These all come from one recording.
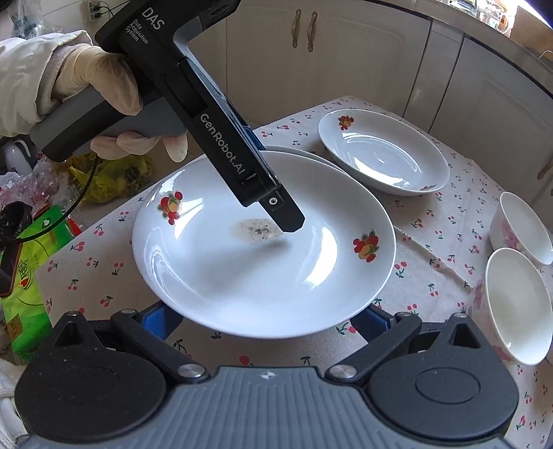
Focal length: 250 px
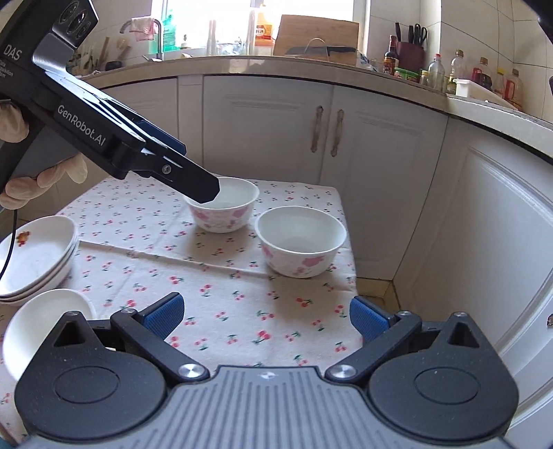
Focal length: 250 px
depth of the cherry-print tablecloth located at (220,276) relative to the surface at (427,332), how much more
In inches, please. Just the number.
8.8
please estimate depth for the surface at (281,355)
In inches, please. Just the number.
8.5
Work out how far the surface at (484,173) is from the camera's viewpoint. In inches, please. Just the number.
17.1
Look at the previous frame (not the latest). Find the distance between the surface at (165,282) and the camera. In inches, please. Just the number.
4.7
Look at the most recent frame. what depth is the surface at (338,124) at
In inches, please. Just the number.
26.0
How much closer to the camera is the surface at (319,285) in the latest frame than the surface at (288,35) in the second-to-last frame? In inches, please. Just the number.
14.0
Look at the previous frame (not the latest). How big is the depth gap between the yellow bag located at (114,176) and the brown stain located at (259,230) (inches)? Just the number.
29.0
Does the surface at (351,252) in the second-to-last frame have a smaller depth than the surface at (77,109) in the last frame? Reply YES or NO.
NO
